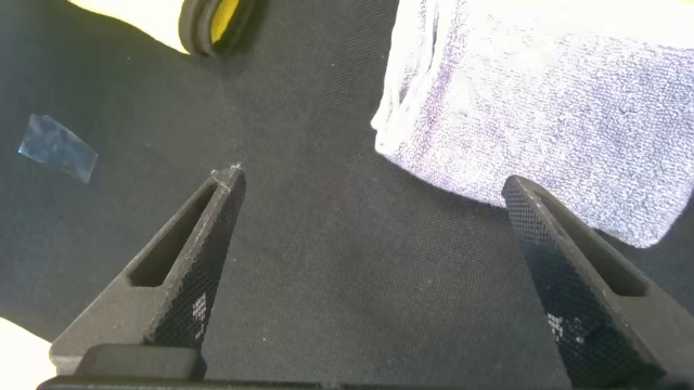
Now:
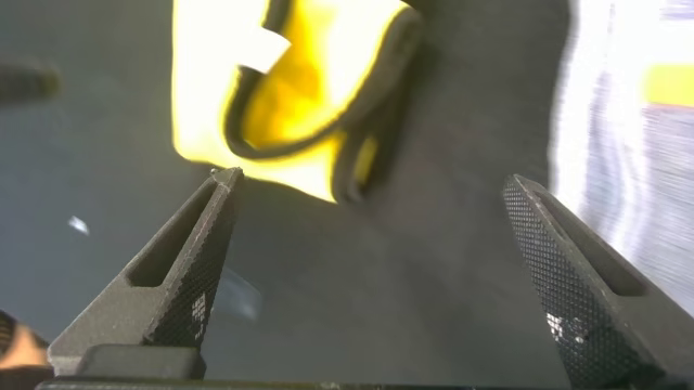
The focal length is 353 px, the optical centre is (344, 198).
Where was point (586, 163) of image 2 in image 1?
[412, 41]
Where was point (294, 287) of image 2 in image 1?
[138, 152]
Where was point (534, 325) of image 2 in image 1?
[357, 198]
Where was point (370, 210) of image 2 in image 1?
[227, 78]
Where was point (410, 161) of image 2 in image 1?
[272, 33]
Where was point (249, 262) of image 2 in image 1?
[90, 122]
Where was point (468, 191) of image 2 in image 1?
[322, 70]
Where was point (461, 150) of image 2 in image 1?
[321, 29]
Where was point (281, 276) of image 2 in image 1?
[125, 139]
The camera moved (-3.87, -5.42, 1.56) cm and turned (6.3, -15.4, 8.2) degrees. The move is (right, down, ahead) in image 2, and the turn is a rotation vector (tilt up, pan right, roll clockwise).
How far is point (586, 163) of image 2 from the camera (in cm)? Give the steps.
Same point in image 1: (412, 41)
Lens distortion: small
Corrected for the turn = (412, 41) rotated by (-6.3, 15.4, -8.2) degrees = (490, 60)
Disparity in y = 60 - 163 = -103 px
Pixels from centre = 60 - 198 = -138 px
Depth = (focal length * move down - pixels from centre * move ahead) / disparity = (353 * (-5.42) - (-138) * 1.56) / (-103) = (-1913.26 - (-215.28)) / (-103) = -1697.98 / (-103) = 16.5 cm
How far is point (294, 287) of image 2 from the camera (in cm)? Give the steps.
Same point in image 1: (138, 152)
Lens distortion: small
Corrected for the turn = (138, 152) rotated by (-6.3, 15.4, -8.2) degrees = (249, 214)
Disparity in y = 214 - 287 = -73 px
Pixels from centre = 214 - 198 = 16 px
Depth = (focal length * move down - pixels from centre * move ahead) / disparity = (353 * (-5.42) - 16 * 1.56) / (-73) = (-1913.26 - 24.96) / (-73) = -1938.22 / (-73) = 26.6 cm
